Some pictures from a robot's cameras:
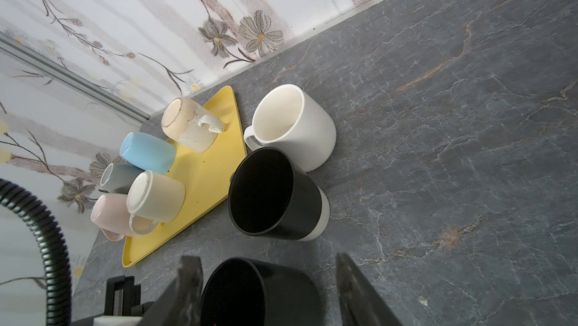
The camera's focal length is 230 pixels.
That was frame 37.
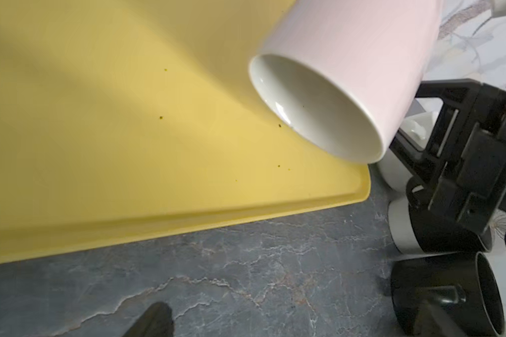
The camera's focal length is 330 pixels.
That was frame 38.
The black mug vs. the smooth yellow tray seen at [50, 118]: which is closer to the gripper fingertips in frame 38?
the smooth yellow tray
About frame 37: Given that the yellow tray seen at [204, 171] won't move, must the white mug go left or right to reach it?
left
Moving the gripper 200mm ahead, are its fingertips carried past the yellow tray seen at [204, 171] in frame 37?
no
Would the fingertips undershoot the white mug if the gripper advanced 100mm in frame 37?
yes
